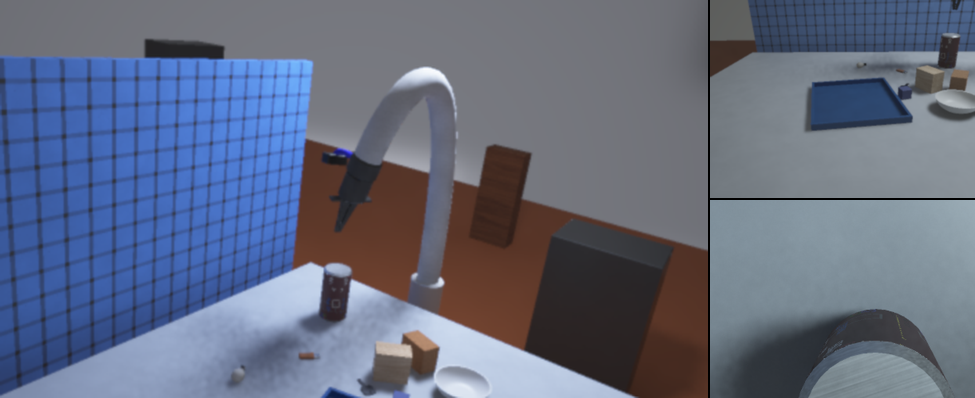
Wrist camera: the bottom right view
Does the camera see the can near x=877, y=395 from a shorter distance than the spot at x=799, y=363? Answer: Yes
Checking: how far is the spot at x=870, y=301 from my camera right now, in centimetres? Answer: 35.0 centimetres
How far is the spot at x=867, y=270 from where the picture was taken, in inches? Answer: 13.7 inches
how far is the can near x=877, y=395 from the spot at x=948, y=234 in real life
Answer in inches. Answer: 5.7 inches
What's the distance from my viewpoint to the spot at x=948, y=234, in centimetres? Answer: 34.3 centimetres
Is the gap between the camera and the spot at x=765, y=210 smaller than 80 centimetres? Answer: Yes
